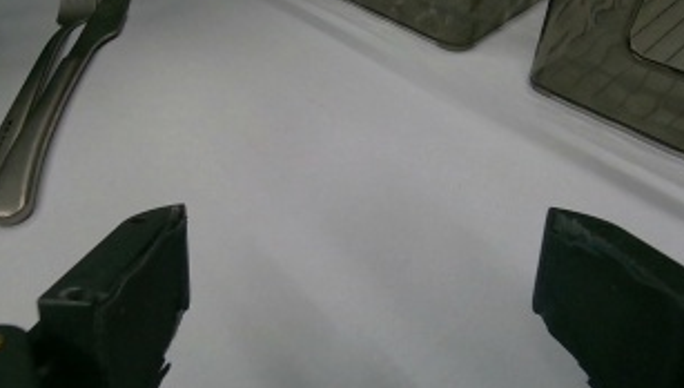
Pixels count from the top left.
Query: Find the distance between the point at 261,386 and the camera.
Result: 13.5 centimeters
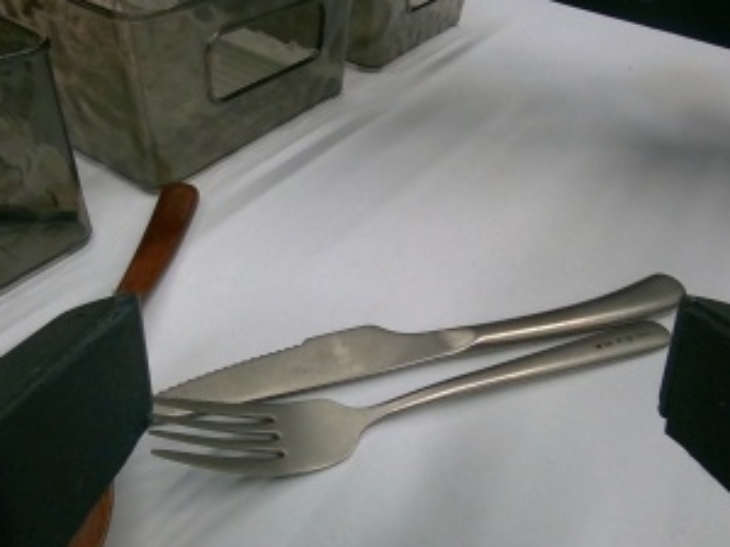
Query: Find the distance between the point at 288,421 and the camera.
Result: 16.0 centimeters
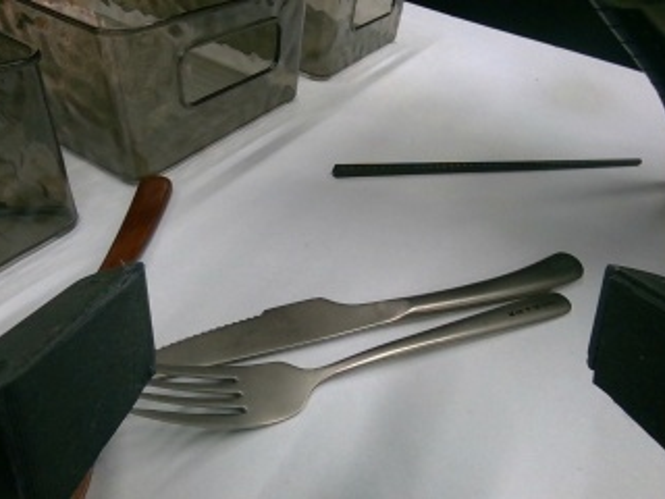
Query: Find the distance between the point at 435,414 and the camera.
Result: 16.3 centimeters
